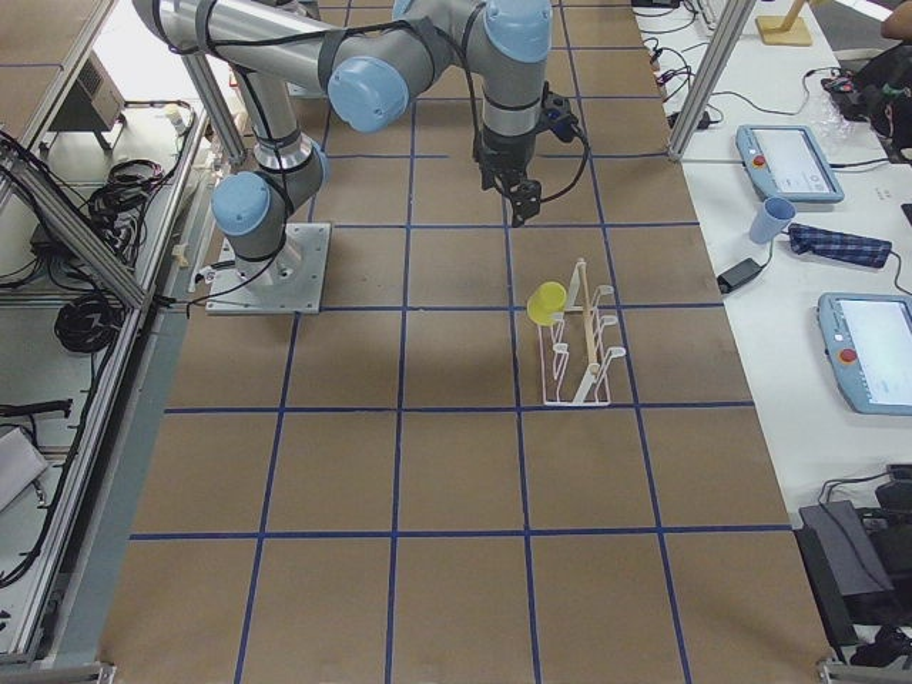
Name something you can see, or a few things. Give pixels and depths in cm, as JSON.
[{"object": "wooden stand on desk", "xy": [788, 30], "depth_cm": 179.4}, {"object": "black power adapter", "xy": [744, 270], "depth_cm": 129.6}, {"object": "aluminium frame post", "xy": [694, 111], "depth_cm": 127.3}, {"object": "blue cup on desk", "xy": [773, 215], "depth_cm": 129.8}]
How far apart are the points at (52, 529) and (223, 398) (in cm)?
99.3
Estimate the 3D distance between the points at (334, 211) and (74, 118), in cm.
169.8
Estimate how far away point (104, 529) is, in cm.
172.1
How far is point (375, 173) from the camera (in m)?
1.395
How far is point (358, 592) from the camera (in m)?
0.900
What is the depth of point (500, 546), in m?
0.933
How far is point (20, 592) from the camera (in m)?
1.495
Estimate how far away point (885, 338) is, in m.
1.194
